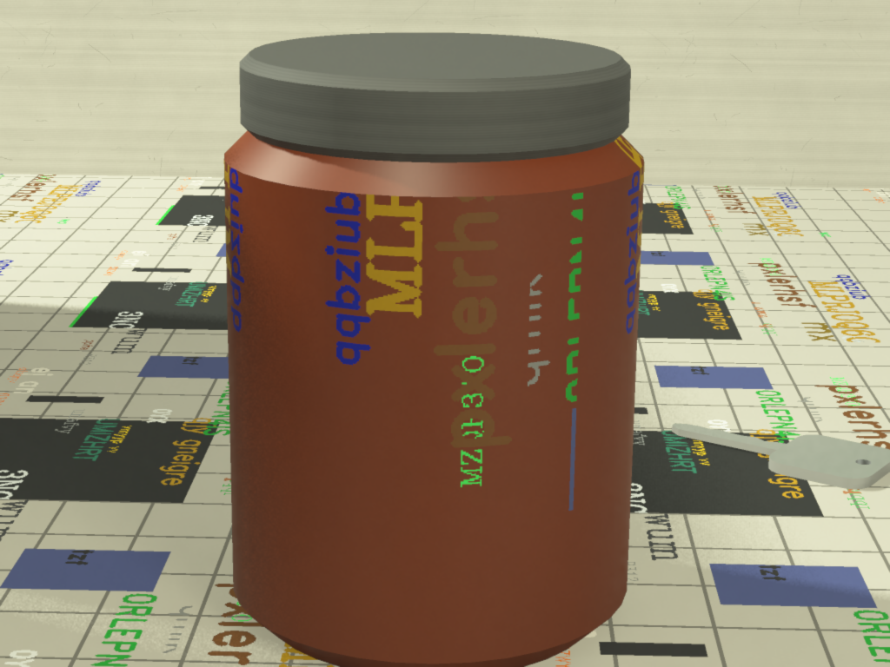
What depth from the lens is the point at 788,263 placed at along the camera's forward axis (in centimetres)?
68.8

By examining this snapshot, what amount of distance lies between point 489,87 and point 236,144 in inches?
2.34

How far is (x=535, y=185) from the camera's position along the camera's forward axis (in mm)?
327

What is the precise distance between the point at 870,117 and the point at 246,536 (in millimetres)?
532

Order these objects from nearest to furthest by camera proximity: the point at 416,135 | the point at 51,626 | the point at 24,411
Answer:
the point at 416,135
the point at 51,626
the point at 24,411

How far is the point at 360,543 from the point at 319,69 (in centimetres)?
8.8

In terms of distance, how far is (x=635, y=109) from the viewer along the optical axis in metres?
0.824

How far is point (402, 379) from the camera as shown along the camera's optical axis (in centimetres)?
33.1

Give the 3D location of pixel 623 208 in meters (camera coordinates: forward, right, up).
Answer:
(0.343, 0.033, 0.023)

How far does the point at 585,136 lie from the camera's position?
0.334 metres

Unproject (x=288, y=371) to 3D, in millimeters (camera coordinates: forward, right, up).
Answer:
(340, -29, -7)

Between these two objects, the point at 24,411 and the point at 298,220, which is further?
the point at 24,411

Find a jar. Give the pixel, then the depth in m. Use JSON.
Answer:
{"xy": [432, 345], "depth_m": 0.329}

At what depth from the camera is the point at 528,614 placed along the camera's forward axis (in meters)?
0.348

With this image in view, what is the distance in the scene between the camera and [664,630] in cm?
37.6

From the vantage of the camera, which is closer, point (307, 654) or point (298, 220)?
point (298, 220)

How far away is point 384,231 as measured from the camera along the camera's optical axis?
12.76 inches

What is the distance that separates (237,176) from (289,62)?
23 millimetres
